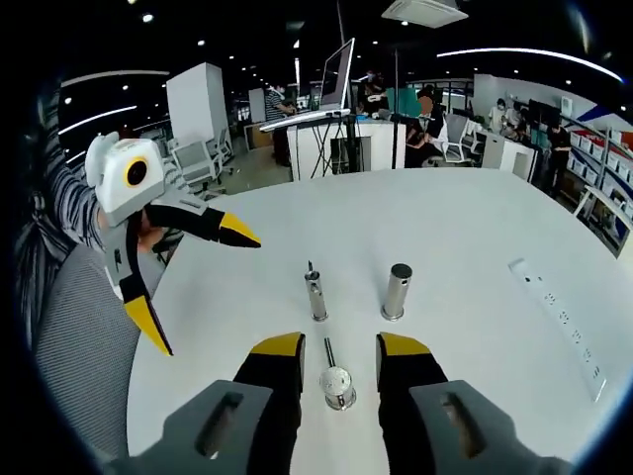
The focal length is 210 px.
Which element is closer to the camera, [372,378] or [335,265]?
[372,378]

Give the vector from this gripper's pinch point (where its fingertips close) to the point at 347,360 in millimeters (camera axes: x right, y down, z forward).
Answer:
(13, 49, 50)

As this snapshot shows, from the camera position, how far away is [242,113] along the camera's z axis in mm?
3922

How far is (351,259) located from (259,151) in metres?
5.159

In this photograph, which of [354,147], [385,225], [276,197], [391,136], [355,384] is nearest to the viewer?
[355,384]

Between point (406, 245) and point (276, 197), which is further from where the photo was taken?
point (276, 197)

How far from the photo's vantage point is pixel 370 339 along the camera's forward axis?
0.192 meters

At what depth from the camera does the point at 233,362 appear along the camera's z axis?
0.175 meters

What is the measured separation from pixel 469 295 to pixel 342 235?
0.212 metres

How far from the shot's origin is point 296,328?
210 mm

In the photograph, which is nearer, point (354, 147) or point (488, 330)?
point (488, 330)

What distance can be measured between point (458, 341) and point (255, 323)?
22.3 centimetres

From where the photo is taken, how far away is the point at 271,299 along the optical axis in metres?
0.243

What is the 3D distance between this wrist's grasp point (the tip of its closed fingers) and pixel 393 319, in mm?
104

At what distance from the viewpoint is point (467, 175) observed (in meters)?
0.560

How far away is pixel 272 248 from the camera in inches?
12.73

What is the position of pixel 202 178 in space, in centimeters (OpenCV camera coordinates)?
(-158.7, -80.5, 219.0)

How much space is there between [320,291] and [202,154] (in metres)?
2.661

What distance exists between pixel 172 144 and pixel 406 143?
3913 millimetres

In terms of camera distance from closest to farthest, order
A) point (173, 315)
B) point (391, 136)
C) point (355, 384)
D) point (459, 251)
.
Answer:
point (355, 384), point (173, 315), point (459, 251), point (391, 136)

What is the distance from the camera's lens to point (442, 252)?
0.284 meters

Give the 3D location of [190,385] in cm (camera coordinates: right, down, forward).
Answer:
(-14.6, 15.0, 14.6)

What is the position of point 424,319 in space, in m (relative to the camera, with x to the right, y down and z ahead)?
(0.104, 0.083, 0.202)

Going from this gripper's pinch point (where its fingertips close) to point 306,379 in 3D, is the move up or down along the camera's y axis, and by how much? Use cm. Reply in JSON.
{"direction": "down", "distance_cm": 6.3}

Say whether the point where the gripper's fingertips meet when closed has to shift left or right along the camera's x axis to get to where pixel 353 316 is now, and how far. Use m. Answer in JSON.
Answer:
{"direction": "right", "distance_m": 0.022}

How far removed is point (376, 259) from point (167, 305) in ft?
1.042

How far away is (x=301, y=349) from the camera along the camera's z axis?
0.094 meters
